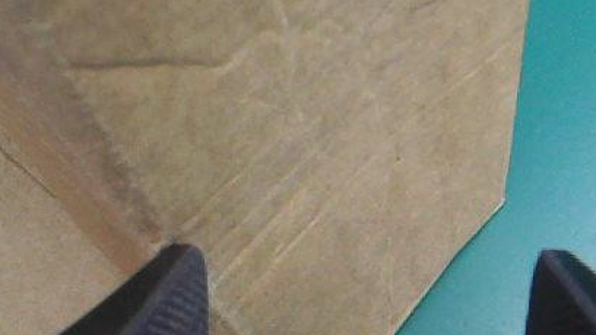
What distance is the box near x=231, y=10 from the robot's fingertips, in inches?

2.2

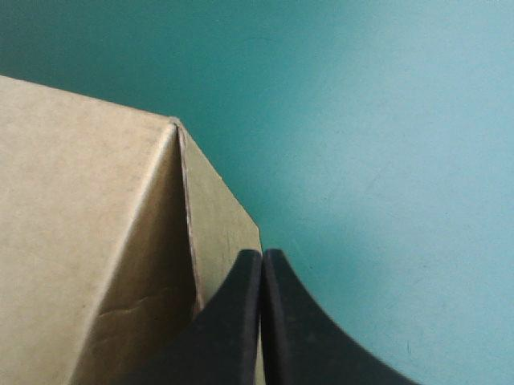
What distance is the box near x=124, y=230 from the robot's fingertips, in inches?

1.7

